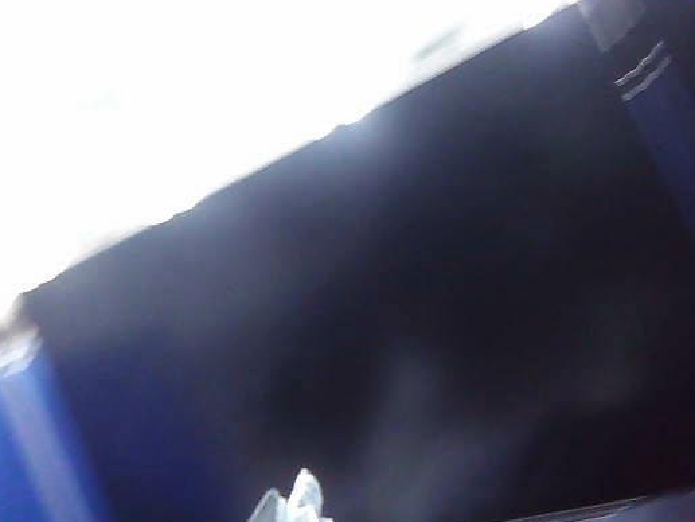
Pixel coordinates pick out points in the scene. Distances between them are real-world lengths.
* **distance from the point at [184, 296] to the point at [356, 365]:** 17 centimetres
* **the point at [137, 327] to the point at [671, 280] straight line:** 45 centimetres
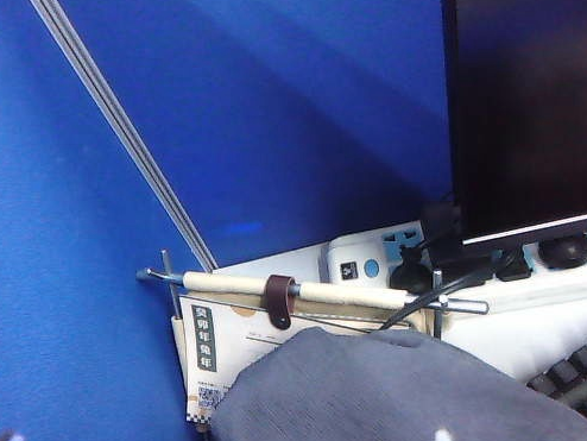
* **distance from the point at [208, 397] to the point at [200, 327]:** 6 centimetres
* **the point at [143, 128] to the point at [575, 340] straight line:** 39 centimetres
